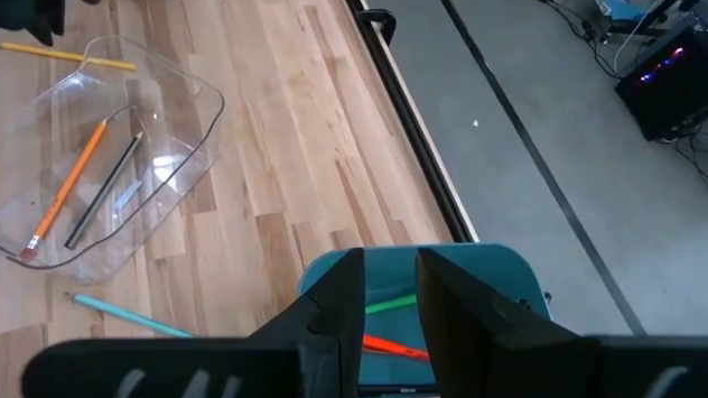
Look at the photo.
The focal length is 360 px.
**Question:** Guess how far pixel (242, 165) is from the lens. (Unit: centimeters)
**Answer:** The depth is 51.5 cm.

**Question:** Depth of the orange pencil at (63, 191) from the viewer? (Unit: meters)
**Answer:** 0.432 m, roughly.

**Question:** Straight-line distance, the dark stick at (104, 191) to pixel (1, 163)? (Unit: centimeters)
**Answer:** ~11.4 cm

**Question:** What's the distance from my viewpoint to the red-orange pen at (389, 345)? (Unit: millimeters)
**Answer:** About 450 mm.

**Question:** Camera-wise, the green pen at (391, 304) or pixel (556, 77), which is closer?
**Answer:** The green pen at (391, 304) is in front.

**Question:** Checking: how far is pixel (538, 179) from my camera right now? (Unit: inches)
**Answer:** Its depth is about 78.2 in.

